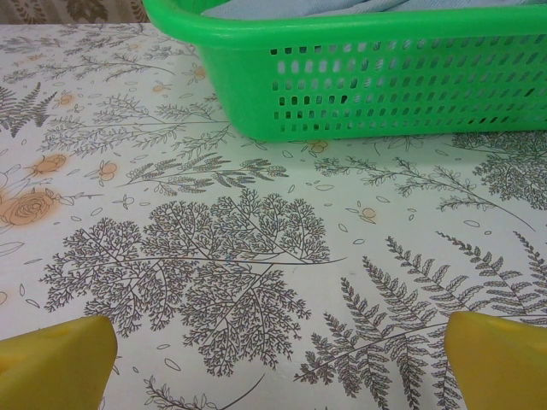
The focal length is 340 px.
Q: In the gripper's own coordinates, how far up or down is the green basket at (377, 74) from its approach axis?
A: 0.059 m up.
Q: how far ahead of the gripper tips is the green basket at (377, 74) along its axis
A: 0.123 m.
